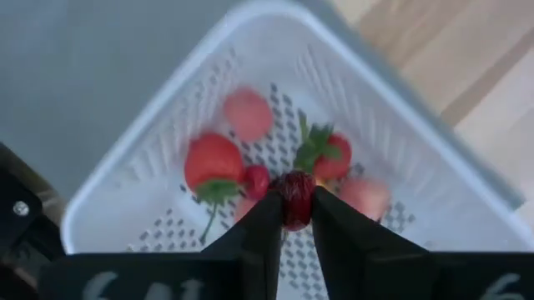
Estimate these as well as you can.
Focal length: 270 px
Operator: What's the range from the camera to the small dark red fruit at pixel (294, 196)? Use centimetres. A rough figure will do.
Robot: Somewhere near 10 cm.
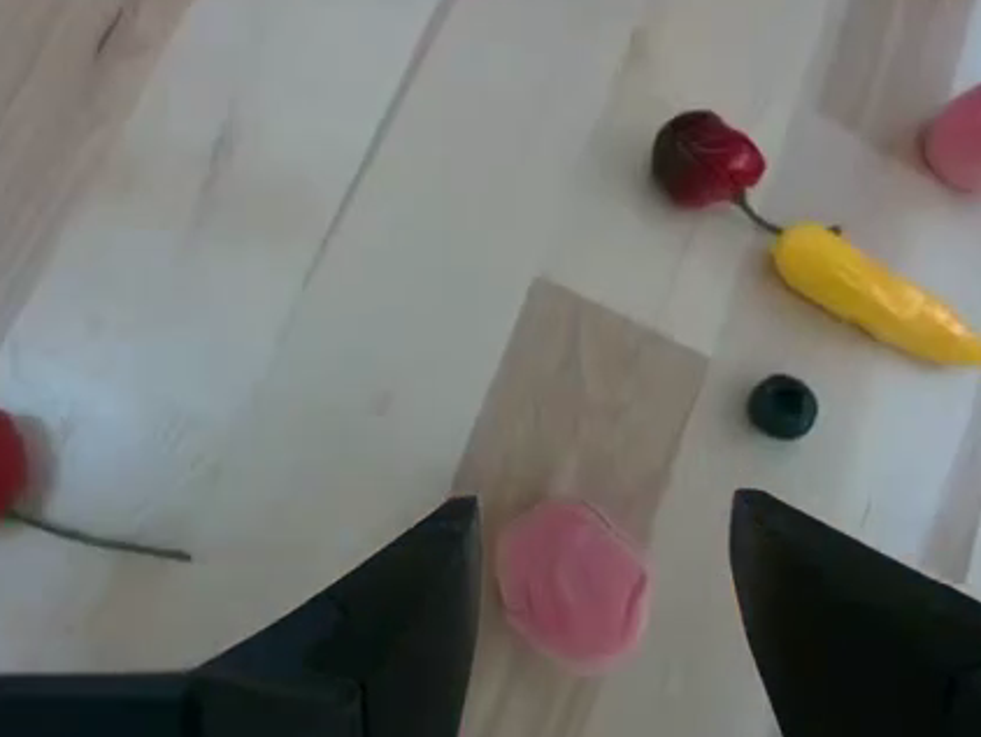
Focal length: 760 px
Operator: What's the range from the camera to the small dark berry at pixel (782, 405)? Use centimetres. A rough figure will do.
Robot: Somewhere near 18 cm.
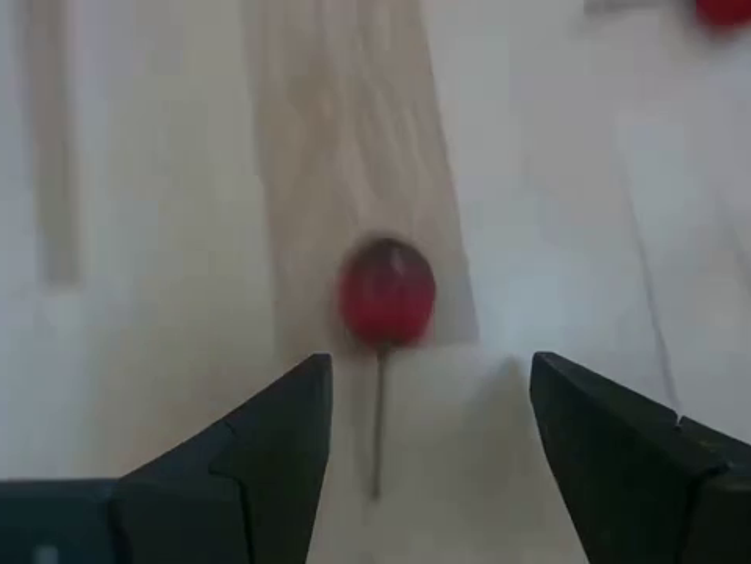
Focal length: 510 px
Operator: What's the range from the camera to the dark red cherry at pixel (387, 293)? Use centimetres. A rough figure will do.
Robot: Somewhere near 11 cm.
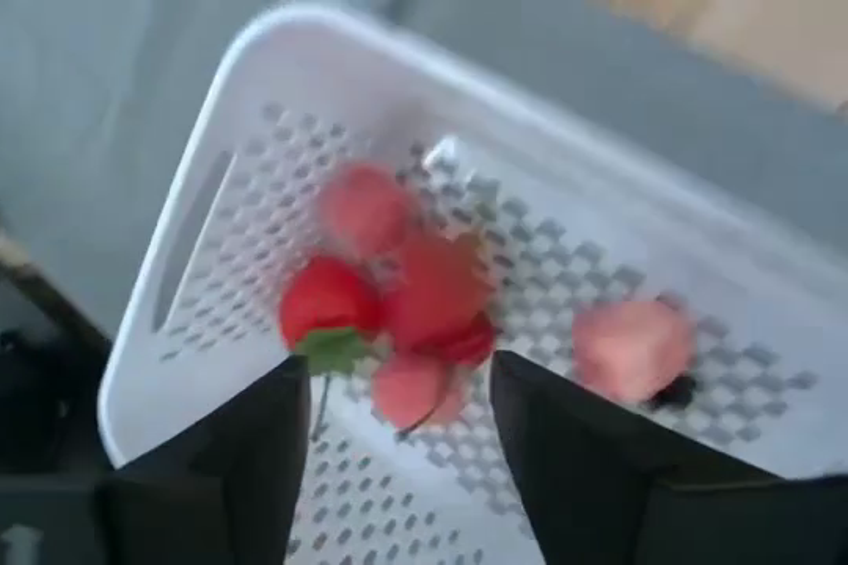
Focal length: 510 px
Operator: What's the range from the camera to the white perforated tupperware at pixel (503, 298)? Use centimetres. A rough figure will do.
Robot: Somewhere near 19 cm.
